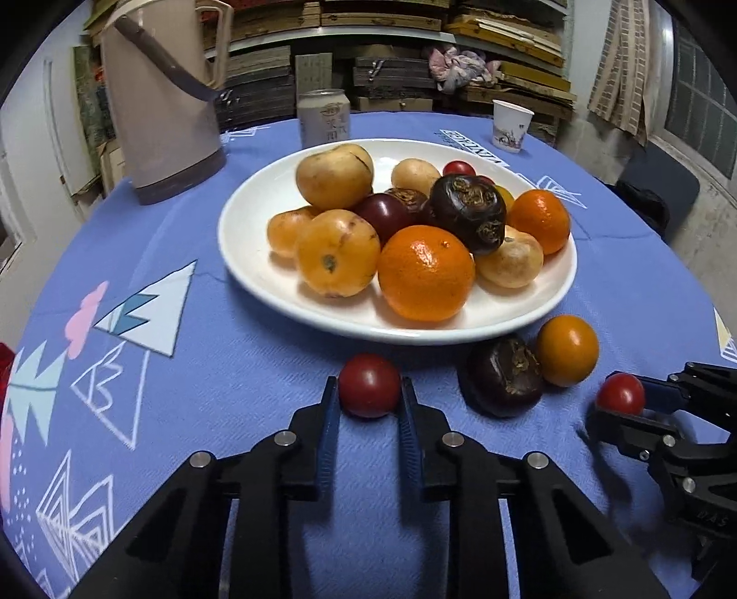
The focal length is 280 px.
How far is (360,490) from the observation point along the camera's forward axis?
0.102 meters

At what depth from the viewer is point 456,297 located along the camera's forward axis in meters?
0.126

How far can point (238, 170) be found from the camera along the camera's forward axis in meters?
0.314

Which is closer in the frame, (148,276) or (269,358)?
(269,358)

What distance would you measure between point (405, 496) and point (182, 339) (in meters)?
0.152

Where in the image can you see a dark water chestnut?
(505, 383)

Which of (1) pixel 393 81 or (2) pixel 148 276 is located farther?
(1) pixel 393 81

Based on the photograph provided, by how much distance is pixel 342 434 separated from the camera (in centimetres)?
11.8

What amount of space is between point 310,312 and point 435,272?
0.183 feet

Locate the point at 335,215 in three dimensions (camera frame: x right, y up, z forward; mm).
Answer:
(-16, 46, 128)

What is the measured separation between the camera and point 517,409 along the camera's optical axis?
0.110m

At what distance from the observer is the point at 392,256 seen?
125 mm

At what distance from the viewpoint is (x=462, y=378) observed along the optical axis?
0.135 metres

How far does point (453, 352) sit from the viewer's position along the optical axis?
0.145 m

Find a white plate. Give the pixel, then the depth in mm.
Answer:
(240, 258), 146 mm

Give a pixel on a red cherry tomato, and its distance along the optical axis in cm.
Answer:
[369,383], 11.1 cm

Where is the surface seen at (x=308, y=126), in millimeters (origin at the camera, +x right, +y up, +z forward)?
(-74, 225, 282)

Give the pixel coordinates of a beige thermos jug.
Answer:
(161, 102)

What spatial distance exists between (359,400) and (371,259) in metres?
0.064

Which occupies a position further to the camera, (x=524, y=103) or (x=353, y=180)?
(x=524, y=103)

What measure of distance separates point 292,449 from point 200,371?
0.094 m

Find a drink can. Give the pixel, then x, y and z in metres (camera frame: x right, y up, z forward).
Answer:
(323, 118), at (-0.055, 0.229, 0.271)

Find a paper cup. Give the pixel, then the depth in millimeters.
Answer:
(511,126), 345 millimeters
